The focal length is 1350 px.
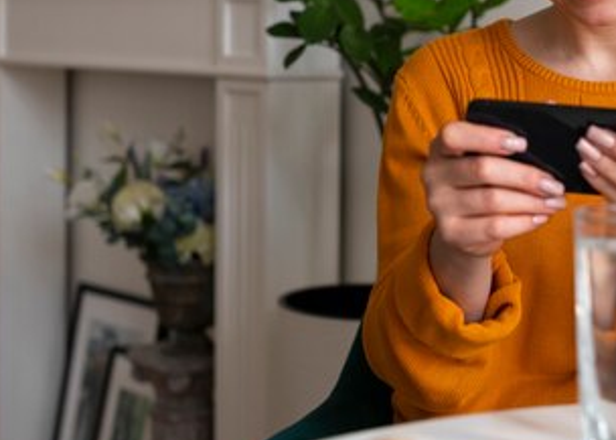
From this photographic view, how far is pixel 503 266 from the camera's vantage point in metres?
1.26

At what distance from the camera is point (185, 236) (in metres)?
2.79

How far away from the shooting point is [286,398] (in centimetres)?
247

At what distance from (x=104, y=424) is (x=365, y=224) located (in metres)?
1.00

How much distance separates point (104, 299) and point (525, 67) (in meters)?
2.10

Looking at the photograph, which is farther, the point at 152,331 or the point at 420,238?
the point at 152,331

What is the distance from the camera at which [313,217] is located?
2.64m

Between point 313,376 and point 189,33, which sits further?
point 189,33

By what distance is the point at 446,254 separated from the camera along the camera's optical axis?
1.16 meters

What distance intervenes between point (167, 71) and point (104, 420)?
909 mm

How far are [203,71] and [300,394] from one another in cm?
72

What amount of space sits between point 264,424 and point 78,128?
121 cm

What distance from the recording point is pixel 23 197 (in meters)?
3.45

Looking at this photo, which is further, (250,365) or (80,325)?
(80,325)

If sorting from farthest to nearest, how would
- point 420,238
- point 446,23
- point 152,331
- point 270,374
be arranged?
1. point 152,331
2. point 270,374
3. point 446,23
4. point 420,238

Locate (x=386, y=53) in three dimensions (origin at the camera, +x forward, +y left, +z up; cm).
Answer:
(225, -13, 28)

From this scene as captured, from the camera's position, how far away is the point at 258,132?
2.61m

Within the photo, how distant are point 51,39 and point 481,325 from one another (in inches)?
87.6

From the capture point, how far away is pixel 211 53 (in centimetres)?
274

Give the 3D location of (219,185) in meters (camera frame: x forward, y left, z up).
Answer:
(2.69, 0.17, 0.07)

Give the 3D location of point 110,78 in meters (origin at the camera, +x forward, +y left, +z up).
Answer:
(3.38, 0.49, 0.35)

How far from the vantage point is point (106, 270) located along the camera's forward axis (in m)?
3.43

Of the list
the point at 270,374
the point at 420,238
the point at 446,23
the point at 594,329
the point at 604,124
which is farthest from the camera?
the point at 270,374
